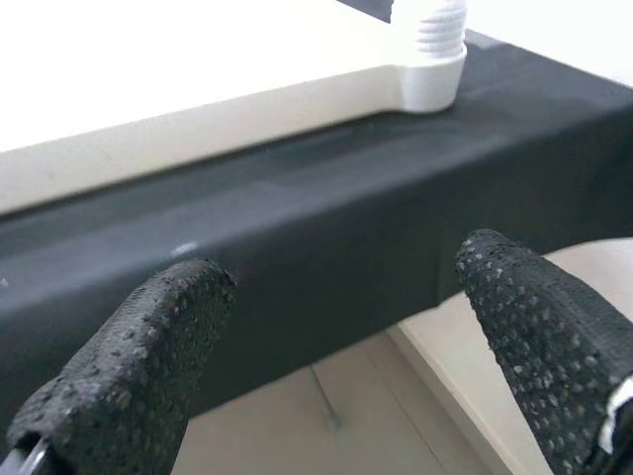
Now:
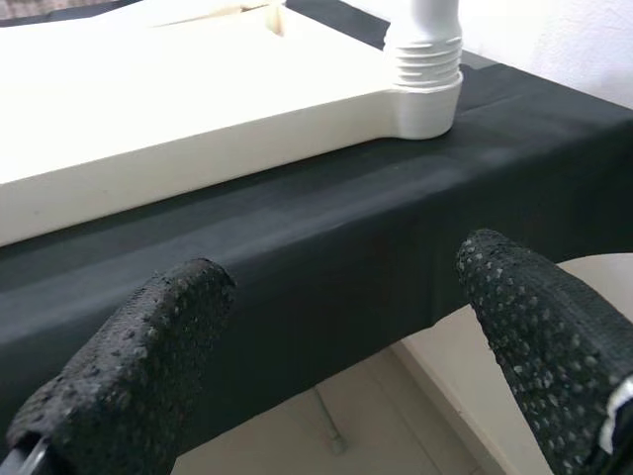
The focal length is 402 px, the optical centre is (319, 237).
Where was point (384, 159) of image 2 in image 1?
[389, 134]
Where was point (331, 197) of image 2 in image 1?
[337, 170]
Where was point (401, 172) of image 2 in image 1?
[406, 147]
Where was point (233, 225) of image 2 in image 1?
[239, 195]
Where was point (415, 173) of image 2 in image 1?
[421, 148]
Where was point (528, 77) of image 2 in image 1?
[535, 57]
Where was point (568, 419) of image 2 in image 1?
on the gripper
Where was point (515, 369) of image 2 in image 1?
on the gripper
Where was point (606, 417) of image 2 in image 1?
on the gripper
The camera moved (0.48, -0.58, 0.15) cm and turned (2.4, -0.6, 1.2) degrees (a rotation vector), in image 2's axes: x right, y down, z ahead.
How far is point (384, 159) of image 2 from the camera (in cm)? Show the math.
Match in image 1: (389, 134)
Lens distortion: small
Without the rotation = (389, 134) rotated by (-2.4, 0.6, -1.2) degrees = (391, 150)
Disparity in y = 150 - 159 = -9 px, too small to triangulate
Depth by eye ≈ 24.6 cm
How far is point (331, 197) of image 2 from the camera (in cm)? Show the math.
Match in image 1: (337, 170)
Lens distortion: small
Without the rotation = (337, 170) rotated by (-2.4, 0.6, -1.2) degrees = (340, 187)
Disparity in y = 187 - 197 = -10 px
Pixels from centre = 187 - 237 = -50 px
Depth = (focal length · move down - pixels from centre · move ahead) / disparity = (402 · (-0.58) - (-50) · 0.15) / (-10) = (-233.16 - (-7.5)) / (-10) = -225.66 / (-10) = 22.6 cm
